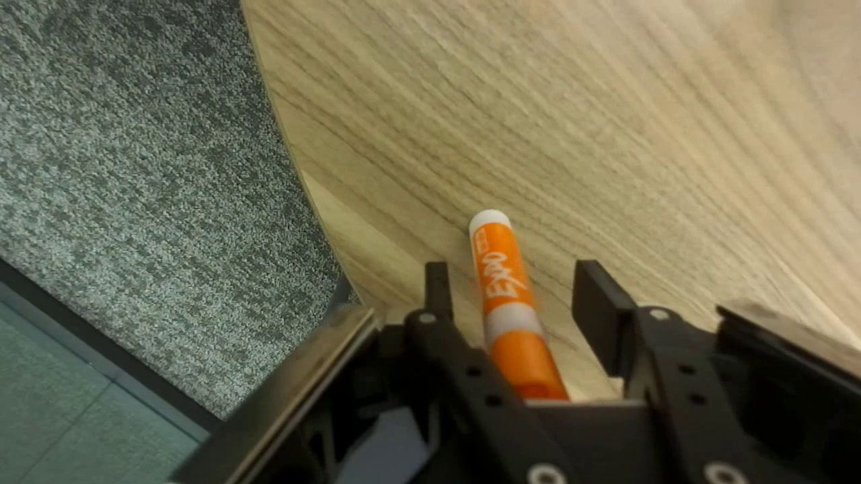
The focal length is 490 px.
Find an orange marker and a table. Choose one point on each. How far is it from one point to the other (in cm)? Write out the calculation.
Orange marker: pixel (501, 268), depth: about 17.1 cm
Table: pixel (605, 167), depth: about 19.8 cm
Gap in the image plane: about 6.0 cm
Depth gap = 19.8 - 17.1 = 2.7 cm
Straight-line distance = sqrt(gap in the image plane^2 + depth gap^2) = sqrt(6.0^2 + 2.7^2) = 6.6 cm
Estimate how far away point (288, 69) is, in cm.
19.2
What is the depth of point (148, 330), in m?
1.12
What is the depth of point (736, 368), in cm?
11.5
